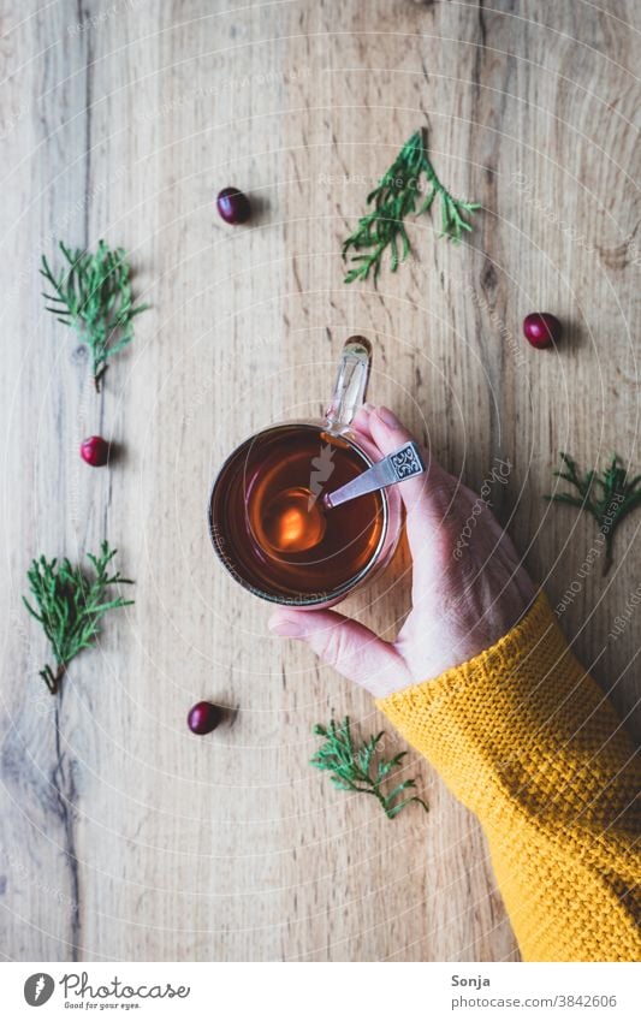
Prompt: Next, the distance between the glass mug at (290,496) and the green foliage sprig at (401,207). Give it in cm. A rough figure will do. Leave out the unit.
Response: 15

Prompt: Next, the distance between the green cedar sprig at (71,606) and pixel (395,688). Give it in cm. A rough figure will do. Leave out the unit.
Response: 16

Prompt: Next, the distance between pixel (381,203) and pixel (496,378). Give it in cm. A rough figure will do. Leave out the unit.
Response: 10

